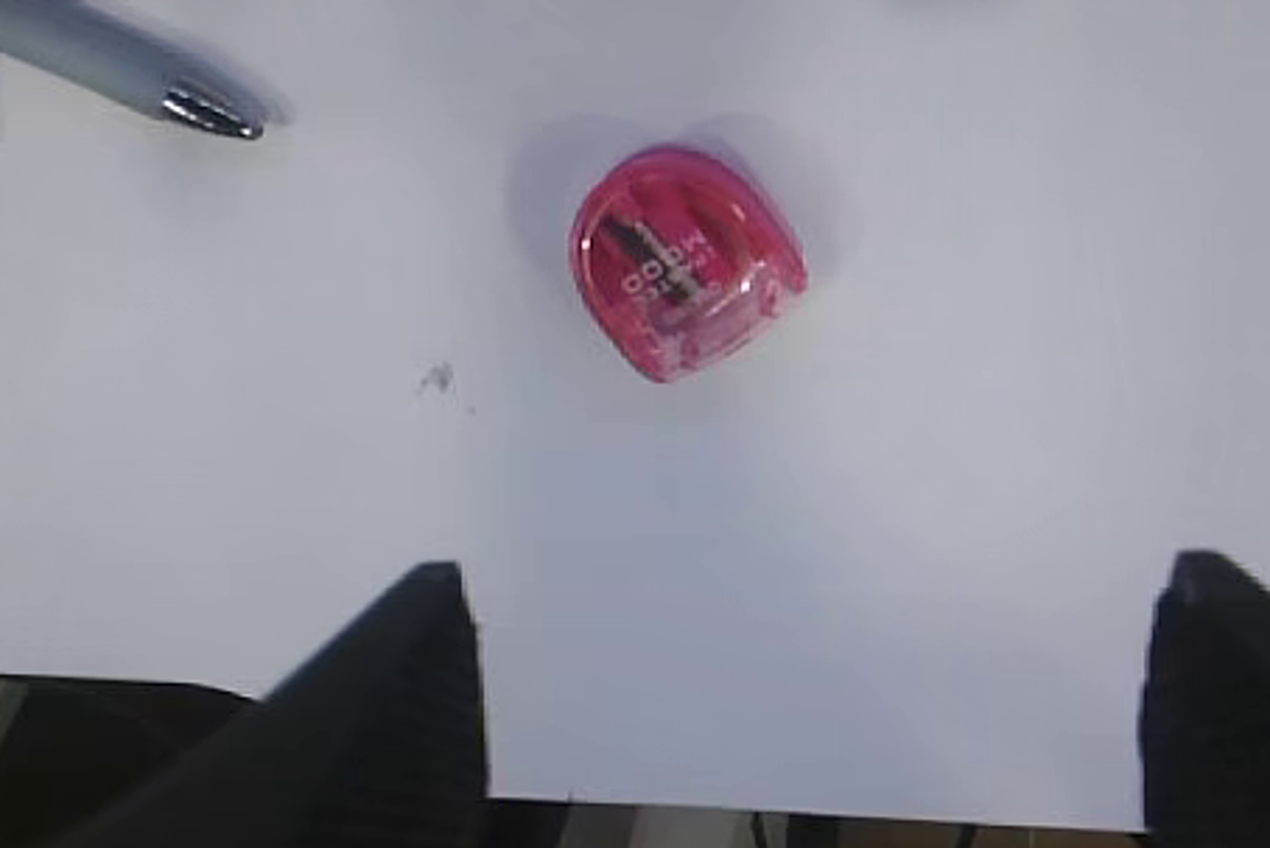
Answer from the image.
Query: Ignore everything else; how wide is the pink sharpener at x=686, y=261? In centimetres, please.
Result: 3.9 cm
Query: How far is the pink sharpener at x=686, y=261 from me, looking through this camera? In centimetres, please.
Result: 24.9 cm
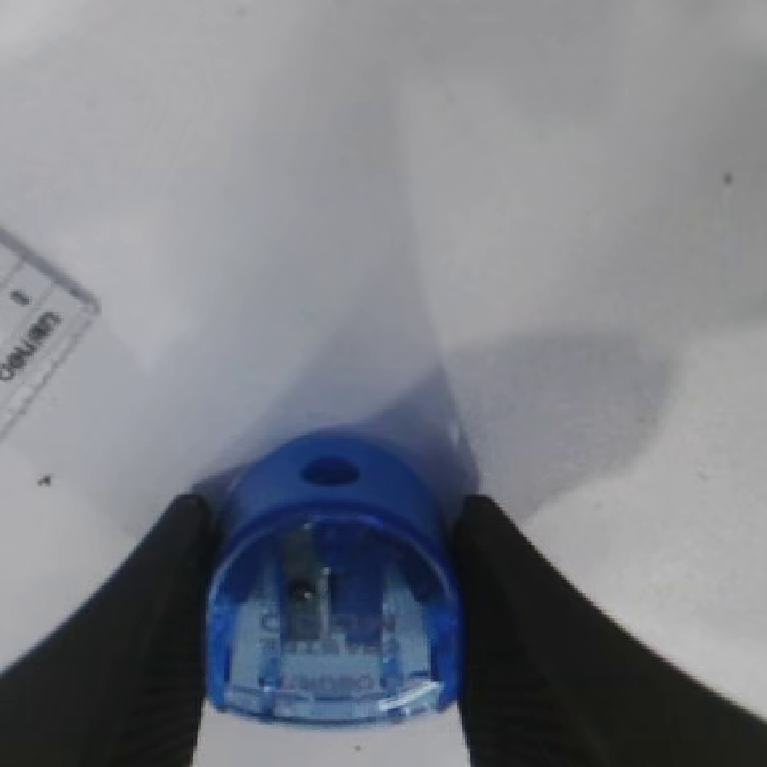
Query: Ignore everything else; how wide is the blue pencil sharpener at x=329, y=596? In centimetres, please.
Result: 3.2 cm
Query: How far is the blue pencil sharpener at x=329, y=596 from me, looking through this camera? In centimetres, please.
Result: 10.3 cm
